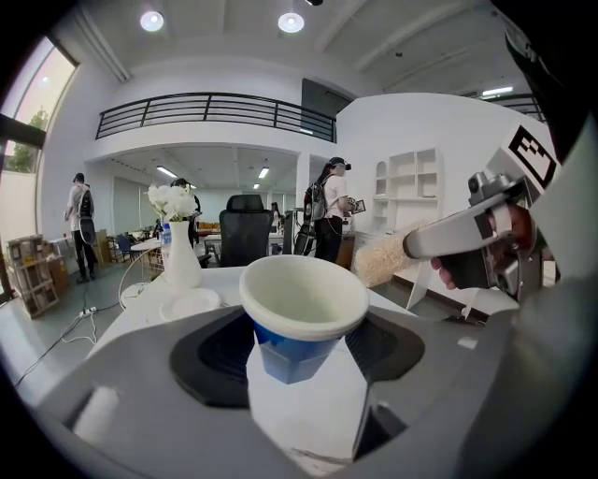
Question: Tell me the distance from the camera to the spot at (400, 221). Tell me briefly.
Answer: Somewhere near 6.1 ft.

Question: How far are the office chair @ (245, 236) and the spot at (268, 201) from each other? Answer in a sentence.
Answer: My estimate is 15.8 ft.

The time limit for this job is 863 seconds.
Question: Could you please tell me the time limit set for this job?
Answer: 863 seconds

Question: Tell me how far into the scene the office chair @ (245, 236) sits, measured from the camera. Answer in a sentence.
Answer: It's 4.0 ft away.

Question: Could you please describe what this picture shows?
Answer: A fisheye view from a gripper shows a blue and white cup held up close, with a white table, a vase of white flowers, another gripper device holding a beige object, and people wearing backpacks in a large white room.

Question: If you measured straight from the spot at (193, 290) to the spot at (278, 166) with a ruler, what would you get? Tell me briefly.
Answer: About 14.6 ft apart.

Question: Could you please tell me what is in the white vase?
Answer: White flowers

